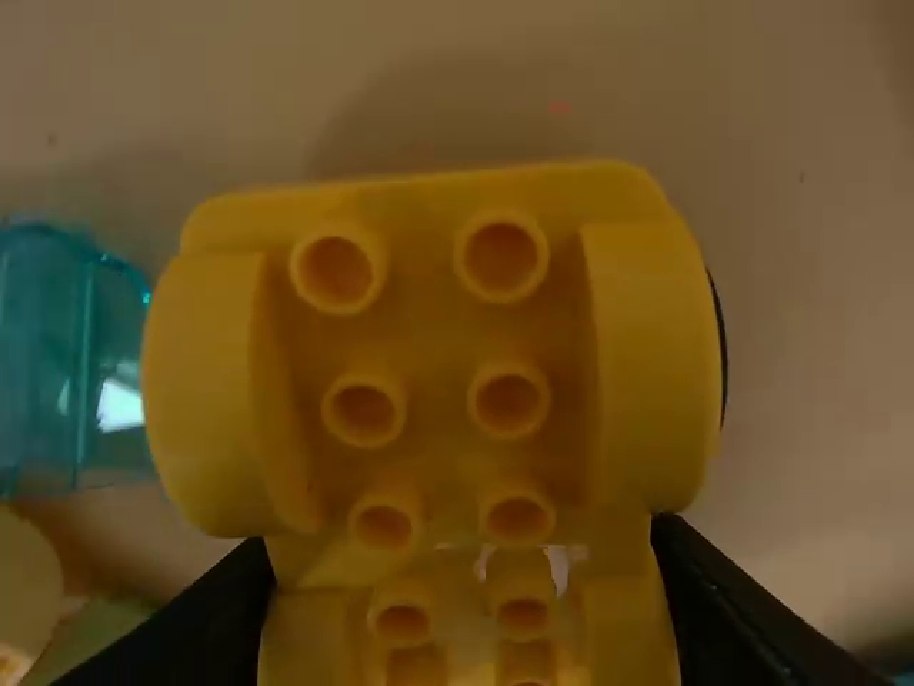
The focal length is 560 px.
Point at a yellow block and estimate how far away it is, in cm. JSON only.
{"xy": [436, 322], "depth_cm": 5.8}
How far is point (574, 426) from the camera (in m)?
0.06
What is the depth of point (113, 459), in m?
0.09
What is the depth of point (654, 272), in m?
0.05
